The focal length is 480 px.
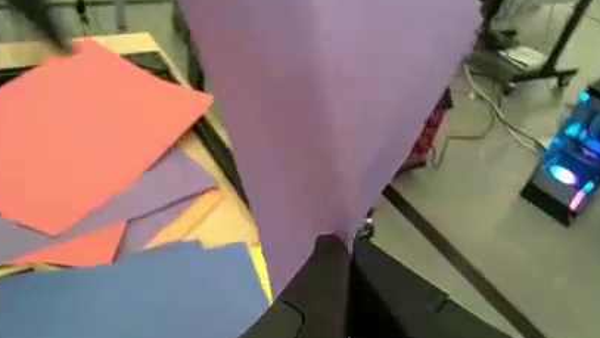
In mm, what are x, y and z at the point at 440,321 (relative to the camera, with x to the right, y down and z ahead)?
(19, 21, 66)

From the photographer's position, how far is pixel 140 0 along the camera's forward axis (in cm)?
292.6

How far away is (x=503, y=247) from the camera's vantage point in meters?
1.803

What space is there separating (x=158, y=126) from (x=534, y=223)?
1.767m

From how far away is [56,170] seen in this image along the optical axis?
0.559 meters

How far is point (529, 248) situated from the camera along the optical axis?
1824 mm

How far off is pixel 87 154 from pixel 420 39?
55.8 centimetres

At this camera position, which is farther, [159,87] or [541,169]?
[541,169]

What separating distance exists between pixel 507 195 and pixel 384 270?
7.191 feet

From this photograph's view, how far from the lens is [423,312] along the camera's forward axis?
0.224ft

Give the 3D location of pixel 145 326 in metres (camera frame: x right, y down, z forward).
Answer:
(-0.140, 0.143, 0.431)

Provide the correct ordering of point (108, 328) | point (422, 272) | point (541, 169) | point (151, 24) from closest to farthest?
1. point (108, 328)
2. point (422, 272)
3. point (541, 169)
4. point (151, 24)

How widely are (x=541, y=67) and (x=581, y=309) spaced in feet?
5.904

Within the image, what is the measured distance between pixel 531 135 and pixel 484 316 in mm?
1396

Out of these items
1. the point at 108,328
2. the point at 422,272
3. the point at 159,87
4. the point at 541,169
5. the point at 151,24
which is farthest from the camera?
the point at 151,24

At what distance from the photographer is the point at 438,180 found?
81.11 inches

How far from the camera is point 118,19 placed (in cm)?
264.8

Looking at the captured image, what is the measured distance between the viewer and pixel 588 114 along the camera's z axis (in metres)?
1.903

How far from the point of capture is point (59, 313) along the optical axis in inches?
16.66

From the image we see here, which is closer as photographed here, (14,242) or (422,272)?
(14,242)

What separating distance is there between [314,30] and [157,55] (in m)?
0.747

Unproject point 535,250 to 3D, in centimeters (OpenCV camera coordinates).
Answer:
(91.2, 31.3, 183.0)

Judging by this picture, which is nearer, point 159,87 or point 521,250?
point 159,87
